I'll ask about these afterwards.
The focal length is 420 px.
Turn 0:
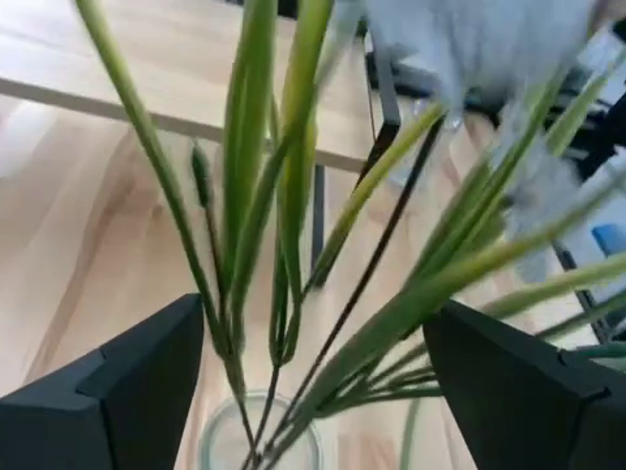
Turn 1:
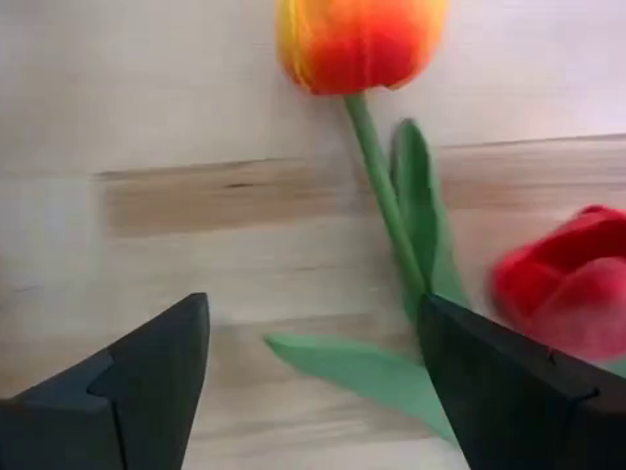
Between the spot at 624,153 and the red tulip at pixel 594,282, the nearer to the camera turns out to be the red tulip at pixel 594,282.
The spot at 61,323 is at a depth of 0.11 meters.
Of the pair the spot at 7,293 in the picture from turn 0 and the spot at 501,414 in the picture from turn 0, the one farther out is the spot at 7,293 in the picture from turn 0.
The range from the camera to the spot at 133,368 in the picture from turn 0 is 0.06 meters.
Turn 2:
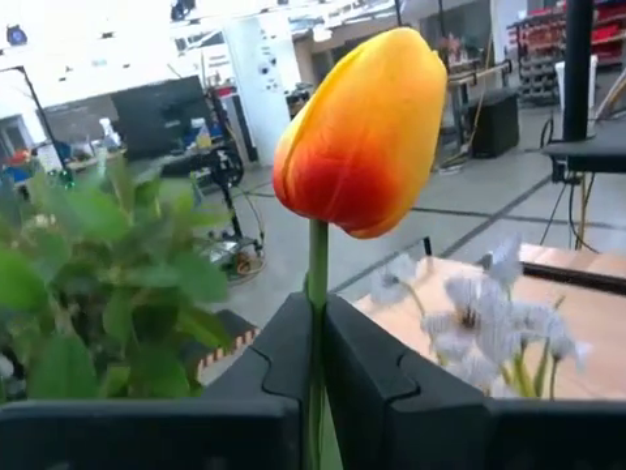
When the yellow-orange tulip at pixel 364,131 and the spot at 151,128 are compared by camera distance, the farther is the spot at 151,128.
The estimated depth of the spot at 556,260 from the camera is 0.85 meters.
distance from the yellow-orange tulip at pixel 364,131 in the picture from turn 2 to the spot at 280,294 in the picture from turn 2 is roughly 2.79 meters
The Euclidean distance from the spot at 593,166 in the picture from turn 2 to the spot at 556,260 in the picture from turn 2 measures 0.31 meters.
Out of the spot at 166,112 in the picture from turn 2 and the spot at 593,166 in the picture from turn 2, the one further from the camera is the spot at 166,112 in the picture from turn 2.
